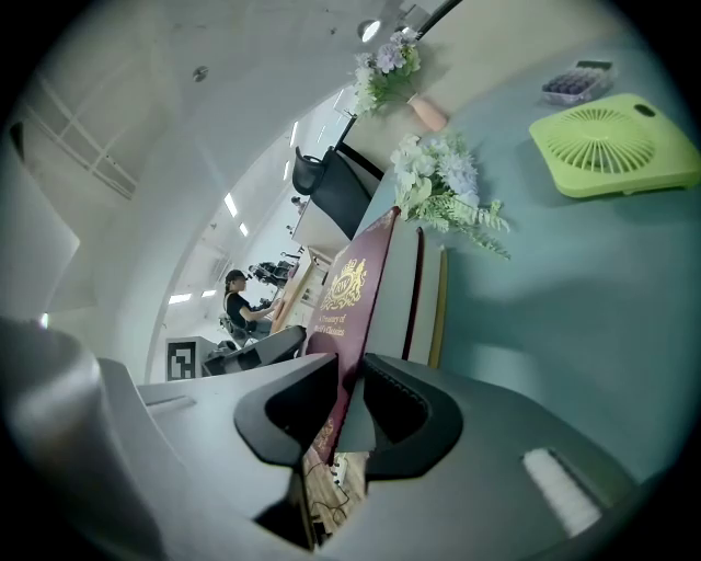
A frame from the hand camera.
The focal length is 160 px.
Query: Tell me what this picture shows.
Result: A gripper with black fingers is at a maroon book on a blue-green tabletop with flowers and a lime-green fan-like object, while a person in a cap sits in the background.
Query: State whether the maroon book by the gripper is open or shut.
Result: The maroon book is shut.
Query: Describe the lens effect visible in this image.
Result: Strong fisheye distortion with dark corners.
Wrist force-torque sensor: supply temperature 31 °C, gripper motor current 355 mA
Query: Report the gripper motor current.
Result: 355 mA
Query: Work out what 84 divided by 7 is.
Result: 84 divided by 7 is 12.
Query: How far does the spot at pixel (435, 261) lie from the point of view of this shot? (in centimetres)
Result: 17.9
